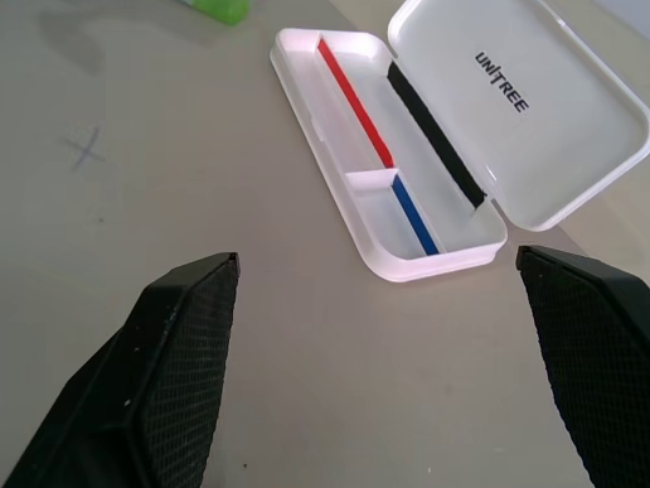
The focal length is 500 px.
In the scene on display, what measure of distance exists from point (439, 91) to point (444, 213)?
0.109 metres

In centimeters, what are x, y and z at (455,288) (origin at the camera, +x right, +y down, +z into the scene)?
(7.0, 2.4, 26.6)

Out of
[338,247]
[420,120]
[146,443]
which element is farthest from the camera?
[420,120]

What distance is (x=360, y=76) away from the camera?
0.363 metres

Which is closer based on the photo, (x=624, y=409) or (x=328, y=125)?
(x=624, y=409)

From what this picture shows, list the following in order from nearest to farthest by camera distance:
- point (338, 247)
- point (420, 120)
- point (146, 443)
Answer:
point (146, 443)
point (338, 247)
point (420, 120)

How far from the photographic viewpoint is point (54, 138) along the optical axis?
0.843 ft

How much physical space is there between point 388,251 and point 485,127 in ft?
0.391

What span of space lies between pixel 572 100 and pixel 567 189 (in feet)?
0.167

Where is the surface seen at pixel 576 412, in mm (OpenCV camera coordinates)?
(40, 27, 78)

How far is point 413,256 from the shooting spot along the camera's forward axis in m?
0.276

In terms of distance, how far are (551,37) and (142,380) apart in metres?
0.303

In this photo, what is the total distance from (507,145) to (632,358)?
0.879 ft

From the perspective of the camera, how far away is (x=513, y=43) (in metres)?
0.303

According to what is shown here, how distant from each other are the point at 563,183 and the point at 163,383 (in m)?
0.271

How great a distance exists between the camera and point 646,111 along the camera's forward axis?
0.240 metres

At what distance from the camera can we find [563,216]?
28.0 centimetres

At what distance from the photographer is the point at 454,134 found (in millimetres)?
329

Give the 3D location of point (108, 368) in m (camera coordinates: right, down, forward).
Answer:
(-0.028, 0.016, 0.065)

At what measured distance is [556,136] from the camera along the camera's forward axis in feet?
0.925

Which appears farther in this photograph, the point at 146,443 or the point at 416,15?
the point at 416,15

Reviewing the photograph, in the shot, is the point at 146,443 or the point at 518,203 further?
the point at 518,203

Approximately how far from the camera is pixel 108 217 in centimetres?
23.6
